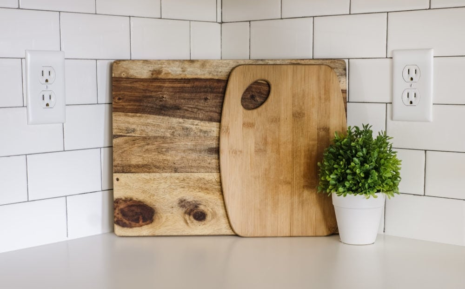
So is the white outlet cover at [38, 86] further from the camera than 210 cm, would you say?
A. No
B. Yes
A.
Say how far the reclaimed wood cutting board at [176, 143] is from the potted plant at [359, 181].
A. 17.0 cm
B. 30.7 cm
B.
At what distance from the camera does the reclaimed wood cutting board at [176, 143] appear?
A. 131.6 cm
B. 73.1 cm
A.
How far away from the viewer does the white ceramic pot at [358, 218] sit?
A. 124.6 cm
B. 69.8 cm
A.
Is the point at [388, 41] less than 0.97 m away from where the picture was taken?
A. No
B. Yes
A.
